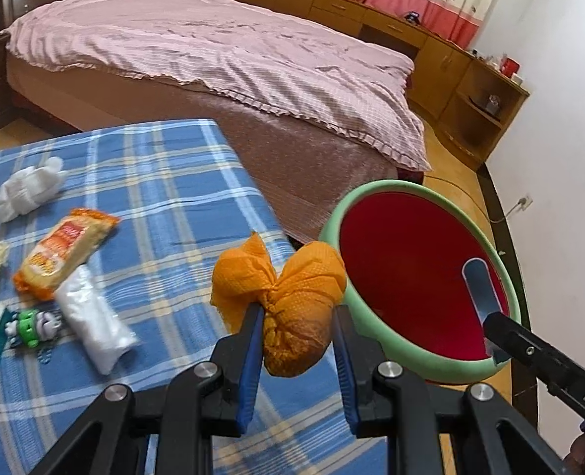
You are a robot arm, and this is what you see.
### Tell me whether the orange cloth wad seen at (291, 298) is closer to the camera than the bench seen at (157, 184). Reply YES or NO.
YES

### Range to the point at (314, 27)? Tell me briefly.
1603 mm or so.

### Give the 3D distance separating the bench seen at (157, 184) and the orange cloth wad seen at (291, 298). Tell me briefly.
About 234 mm.

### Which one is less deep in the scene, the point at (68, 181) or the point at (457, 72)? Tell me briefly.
That's the point at (68, 181).

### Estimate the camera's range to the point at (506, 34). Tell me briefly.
Close to 1936 mm.

